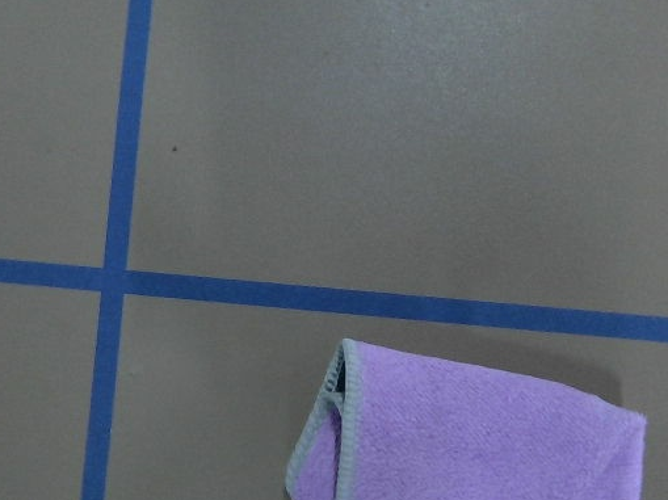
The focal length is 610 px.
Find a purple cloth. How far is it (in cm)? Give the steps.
Position in the image: (448, 480)
Endpoints: (289, 466), (638, 499)
Apparent span = √((638 - 289)² + (499 - 466)²) = 351 px
True span ≈ 13.2 cm
Distance from the camera = focal length × true span / apparent span = 610 × 13.2 / 351 = 22.9 cm
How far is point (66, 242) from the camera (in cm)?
25.8
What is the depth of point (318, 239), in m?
0.253
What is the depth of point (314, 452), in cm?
23.6
